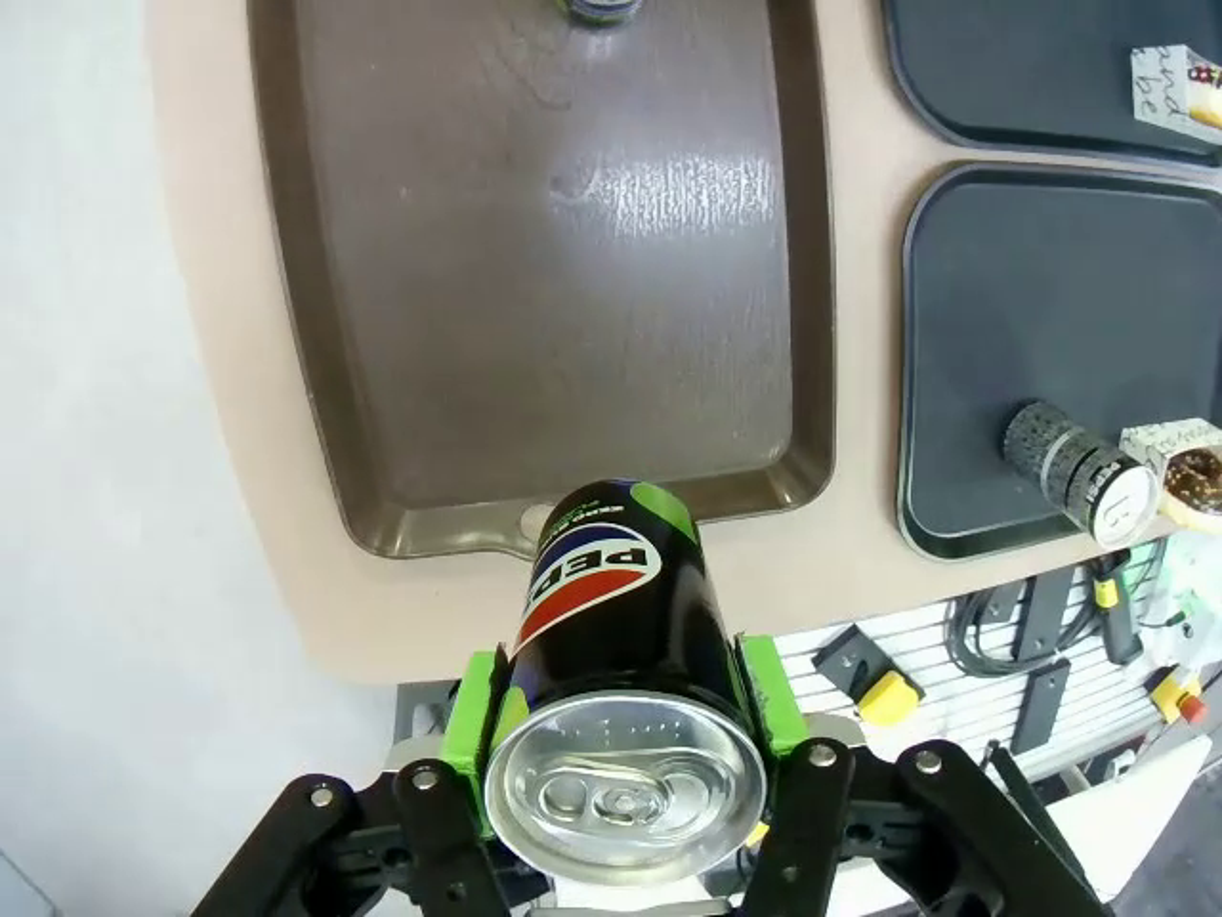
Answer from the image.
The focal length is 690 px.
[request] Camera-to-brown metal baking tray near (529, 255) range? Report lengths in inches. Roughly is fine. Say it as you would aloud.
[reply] fourteen inches
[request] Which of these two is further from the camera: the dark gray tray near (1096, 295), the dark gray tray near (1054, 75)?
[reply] the dark gray tray near (1096, 295)
